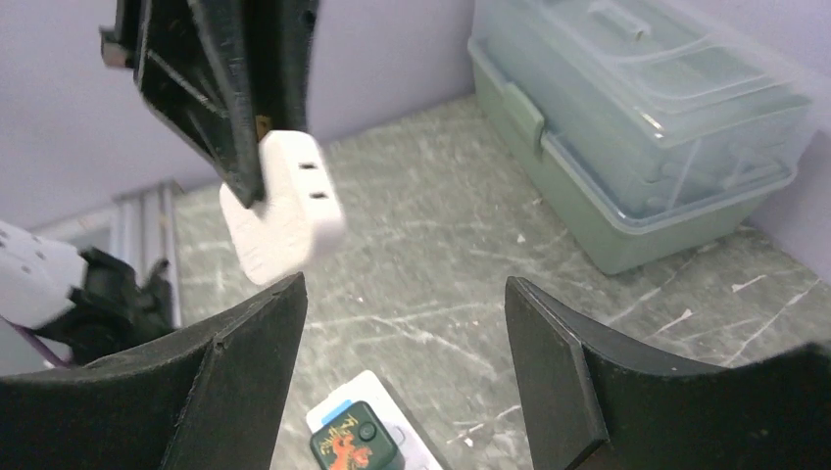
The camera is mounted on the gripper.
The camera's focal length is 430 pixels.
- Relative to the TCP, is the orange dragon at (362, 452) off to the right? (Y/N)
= N.
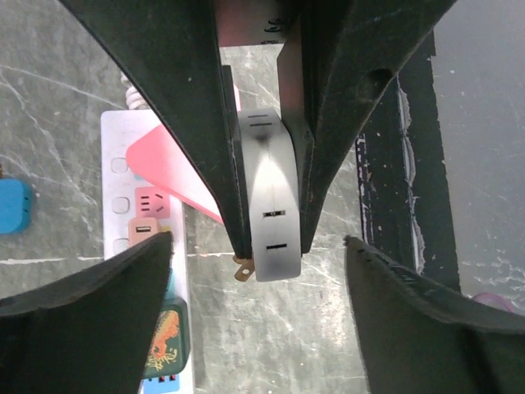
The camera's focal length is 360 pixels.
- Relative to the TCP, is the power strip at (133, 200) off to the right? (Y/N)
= N.
